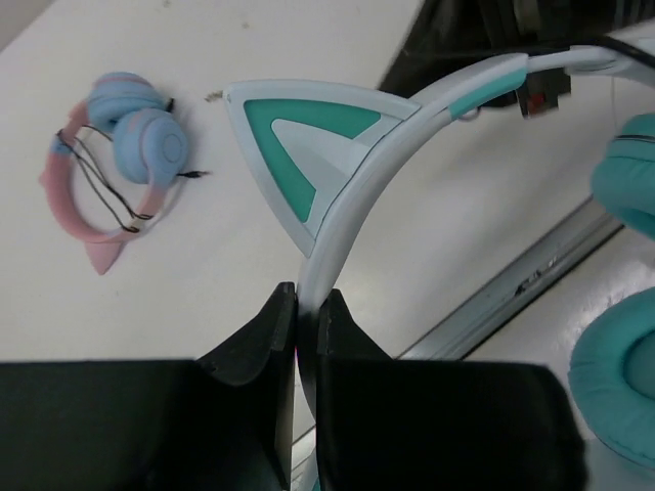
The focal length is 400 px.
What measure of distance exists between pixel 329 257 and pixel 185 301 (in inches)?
15.71

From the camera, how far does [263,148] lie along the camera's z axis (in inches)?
4.48

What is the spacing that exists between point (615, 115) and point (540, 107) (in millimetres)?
294

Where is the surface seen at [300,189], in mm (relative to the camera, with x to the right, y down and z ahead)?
(-8, -17, 117)

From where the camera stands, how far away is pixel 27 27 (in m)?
0.589

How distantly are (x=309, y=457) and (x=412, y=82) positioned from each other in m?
0.383

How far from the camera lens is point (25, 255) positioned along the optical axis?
53.2cm

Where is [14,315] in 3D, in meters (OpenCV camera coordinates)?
(-0.411, 0.087, 0.522)

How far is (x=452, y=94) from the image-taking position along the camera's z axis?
0.367ft

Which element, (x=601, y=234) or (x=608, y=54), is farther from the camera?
(x=601, y=234)

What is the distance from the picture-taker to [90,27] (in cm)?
56.6

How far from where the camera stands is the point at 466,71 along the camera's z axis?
116 mm

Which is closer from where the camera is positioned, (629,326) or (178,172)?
(629,326)

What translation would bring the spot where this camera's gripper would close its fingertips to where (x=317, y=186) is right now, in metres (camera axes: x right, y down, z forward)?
(0.003, -0.035, -0.033)

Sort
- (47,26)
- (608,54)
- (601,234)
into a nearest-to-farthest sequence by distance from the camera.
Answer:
(608,54)
(601,234)
(47,26)

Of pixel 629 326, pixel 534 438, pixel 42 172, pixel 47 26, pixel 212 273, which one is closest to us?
pixel 534 438

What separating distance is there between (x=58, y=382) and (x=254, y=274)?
1.429 ft

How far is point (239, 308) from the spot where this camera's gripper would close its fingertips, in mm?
331

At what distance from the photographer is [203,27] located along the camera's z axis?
528 mm

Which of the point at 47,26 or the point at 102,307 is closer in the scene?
the point at 102,307

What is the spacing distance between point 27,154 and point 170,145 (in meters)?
0.262

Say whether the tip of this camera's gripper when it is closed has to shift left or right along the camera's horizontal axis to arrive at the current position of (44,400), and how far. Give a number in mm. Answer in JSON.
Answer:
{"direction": "left", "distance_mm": 17}

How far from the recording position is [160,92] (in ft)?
1.728

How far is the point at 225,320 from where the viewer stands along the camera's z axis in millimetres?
464

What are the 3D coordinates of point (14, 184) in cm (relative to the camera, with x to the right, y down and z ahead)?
(-43.5, -9.0, 55.3)

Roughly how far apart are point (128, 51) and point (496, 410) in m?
0.655

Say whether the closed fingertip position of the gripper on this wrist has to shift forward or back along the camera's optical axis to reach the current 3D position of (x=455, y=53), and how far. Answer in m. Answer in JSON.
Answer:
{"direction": "forward", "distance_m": 0.034}
